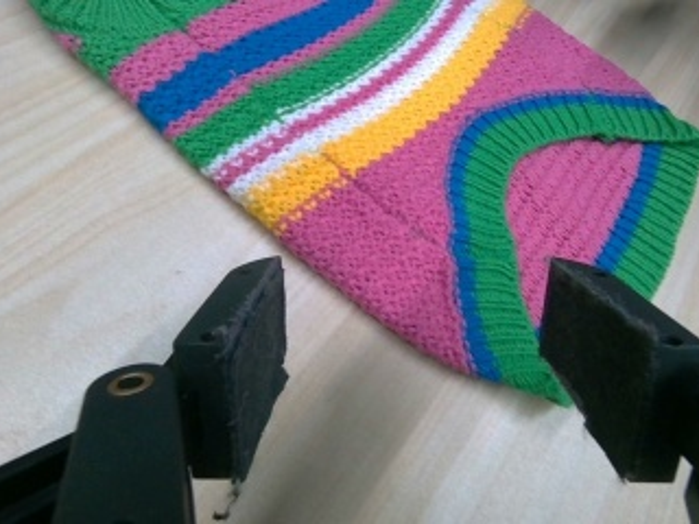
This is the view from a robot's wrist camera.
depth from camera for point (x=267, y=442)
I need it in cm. 12.3 cm
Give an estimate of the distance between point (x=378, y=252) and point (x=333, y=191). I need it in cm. 2.5 cm
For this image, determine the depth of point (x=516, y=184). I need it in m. 0.171 m
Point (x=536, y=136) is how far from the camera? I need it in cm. 18.0 cm
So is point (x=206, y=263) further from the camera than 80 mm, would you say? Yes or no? yes
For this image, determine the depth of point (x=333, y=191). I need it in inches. 6.0 in
